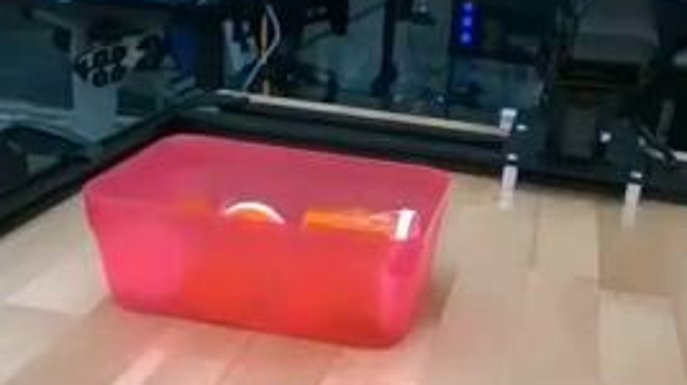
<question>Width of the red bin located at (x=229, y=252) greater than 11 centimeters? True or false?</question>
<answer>true</answer>
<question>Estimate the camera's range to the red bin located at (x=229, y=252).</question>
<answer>423 millimeters</answer>
